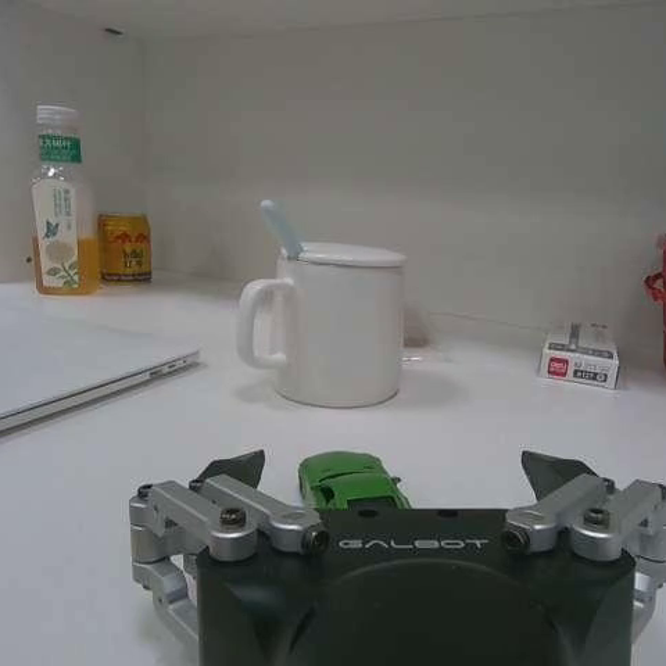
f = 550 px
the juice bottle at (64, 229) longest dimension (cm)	20.4
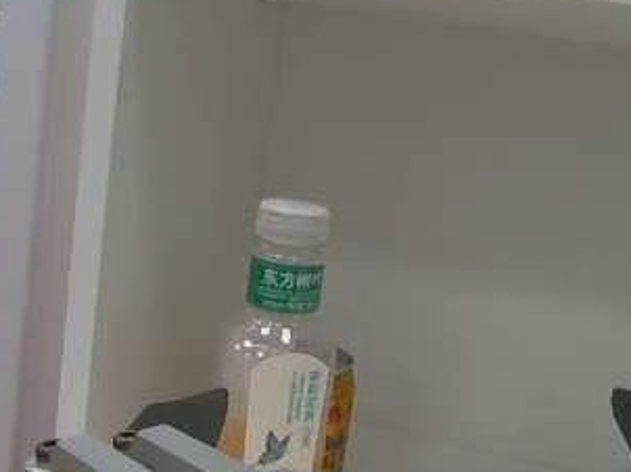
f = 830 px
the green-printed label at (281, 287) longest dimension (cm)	3.8
